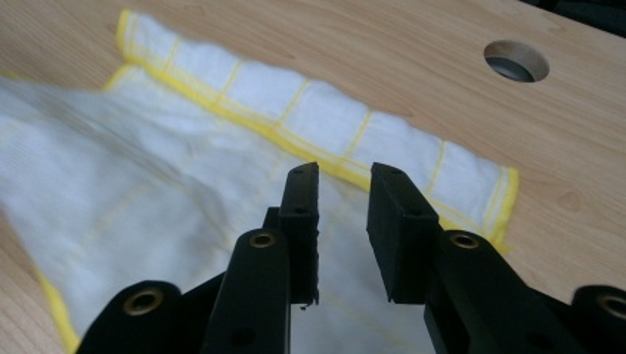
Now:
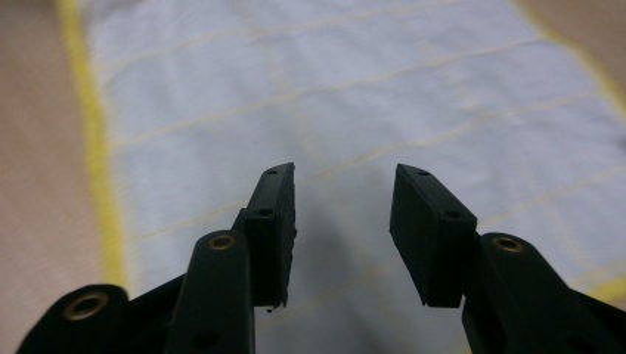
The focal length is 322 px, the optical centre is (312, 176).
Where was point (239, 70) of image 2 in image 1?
[80, 175]
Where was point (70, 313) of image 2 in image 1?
on the gripper
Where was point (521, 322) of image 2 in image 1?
on the gripper
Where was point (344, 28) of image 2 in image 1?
[182, 110]
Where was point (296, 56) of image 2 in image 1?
[134, 149]
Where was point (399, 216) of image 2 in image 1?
on the gripper
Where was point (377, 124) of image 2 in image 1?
[207, 198]
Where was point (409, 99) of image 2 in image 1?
[240, 165]
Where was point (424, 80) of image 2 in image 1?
[255, 143]
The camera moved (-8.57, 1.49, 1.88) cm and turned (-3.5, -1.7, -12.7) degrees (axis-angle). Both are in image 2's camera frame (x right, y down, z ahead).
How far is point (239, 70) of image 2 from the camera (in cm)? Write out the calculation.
Same point in image 1: (80, 175)
Lens distortion: small
Corrected for the turn = (80, 175) rotated by (3.5, 1.7, 12.7) degrees = (101, 106)
Shift in x = 101 − 239 = -138 px
Pixels from centre = 101 − 312 = -211 px
Depth = (focal length × move right − pixels from centre × move ahead) / shift = (322 × (-8.57) − (-211) × 1.88) / (-138) = (-2759.54 − (-396.68)) / (-138) = -2362.86 / (-138) = 17.1 cm
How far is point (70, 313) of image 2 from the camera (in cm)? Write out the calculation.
Same point in image 1: it moves with the camera, so can't triangulate
Depth ≈ 5.3 cm
